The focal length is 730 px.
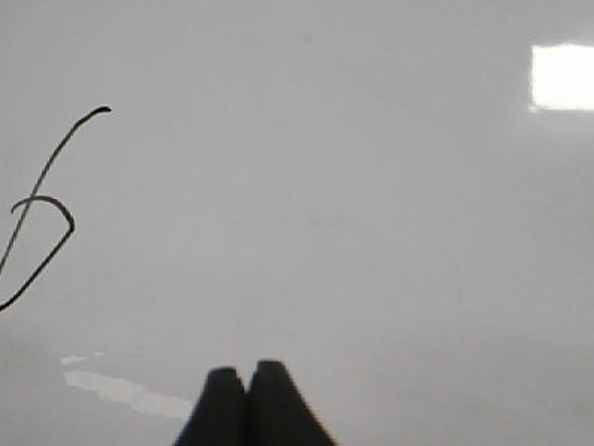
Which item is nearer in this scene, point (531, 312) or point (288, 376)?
point (288, 376)

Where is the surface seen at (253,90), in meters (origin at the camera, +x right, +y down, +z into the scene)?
(-0.018, -0.056, 0.306)

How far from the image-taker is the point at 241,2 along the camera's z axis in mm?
325

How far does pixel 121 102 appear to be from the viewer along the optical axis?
335 millimetres

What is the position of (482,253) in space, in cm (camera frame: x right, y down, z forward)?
(6.1, 1.0, 24.6)

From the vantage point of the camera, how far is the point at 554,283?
0.770 feet

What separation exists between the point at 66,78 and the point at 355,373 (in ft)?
0.688

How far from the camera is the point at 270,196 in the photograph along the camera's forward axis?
28.7 cm

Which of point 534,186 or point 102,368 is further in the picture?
point 102,368

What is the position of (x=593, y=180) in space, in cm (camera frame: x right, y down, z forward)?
(9.3, -1.3, 24.0)

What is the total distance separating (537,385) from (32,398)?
0.201 metres

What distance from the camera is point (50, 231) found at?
32.9 centimetres

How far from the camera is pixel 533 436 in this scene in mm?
225

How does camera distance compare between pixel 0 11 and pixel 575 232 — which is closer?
pixel 575 232

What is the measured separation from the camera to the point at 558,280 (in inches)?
9.23

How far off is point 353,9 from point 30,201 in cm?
17.2

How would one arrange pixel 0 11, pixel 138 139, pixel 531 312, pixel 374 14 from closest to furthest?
pixel 531 312
pixel 374 14
pixel 138 139
pixel 0 11

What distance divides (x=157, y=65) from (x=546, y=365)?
0.686ft

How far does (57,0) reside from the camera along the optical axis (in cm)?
37.7

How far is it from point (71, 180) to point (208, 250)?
0.087 metres

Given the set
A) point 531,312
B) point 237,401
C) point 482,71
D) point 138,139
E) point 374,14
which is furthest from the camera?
point 138,139

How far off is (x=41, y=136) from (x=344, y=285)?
17.9 centimetres

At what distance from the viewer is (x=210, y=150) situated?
30.6cm
